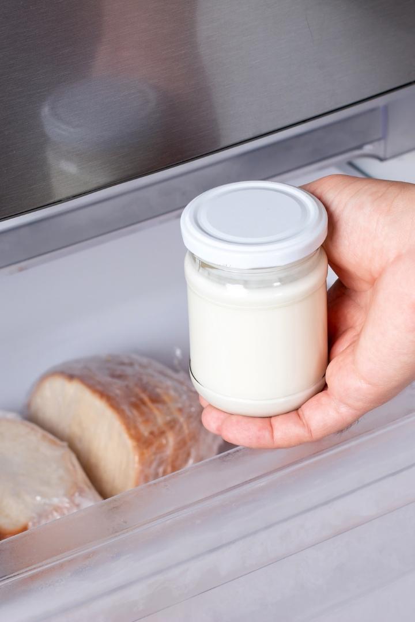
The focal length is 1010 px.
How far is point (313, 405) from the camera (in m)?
0.476
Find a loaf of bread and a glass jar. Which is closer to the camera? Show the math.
Loaf of bread: at (123, 418), depth ≈ 53.7 cm
Glass jar: at (256, 297), depth ≈ 43.2 cm
Depths: 43.2 < 53.7
Closer: glass jar
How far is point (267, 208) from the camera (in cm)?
44.9
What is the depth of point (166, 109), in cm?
51.3
